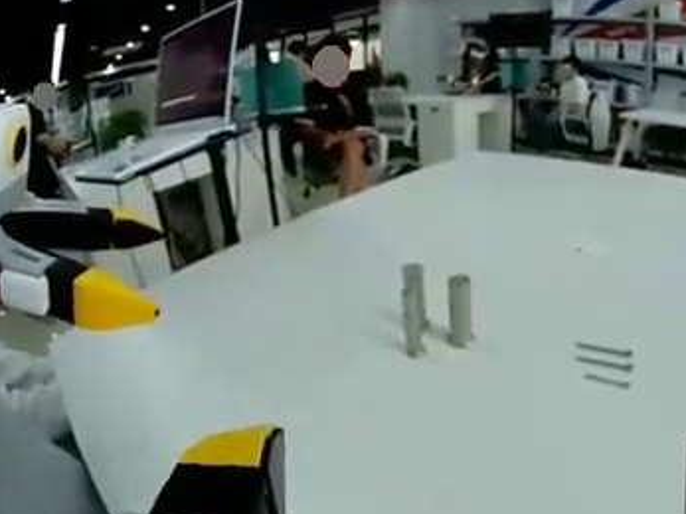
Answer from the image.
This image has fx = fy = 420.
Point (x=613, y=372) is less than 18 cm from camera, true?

No

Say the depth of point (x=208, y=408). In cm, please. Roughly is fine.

Around 33 cm

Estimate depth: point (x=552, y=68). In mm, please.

Around 4533 mm

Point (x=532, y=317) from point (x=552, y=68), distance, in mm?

Around 5424 mm

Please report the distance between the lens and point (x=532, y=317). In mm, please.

Around 383 mm

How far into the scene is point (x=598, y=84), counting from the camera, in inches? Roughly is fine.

Around 168 in

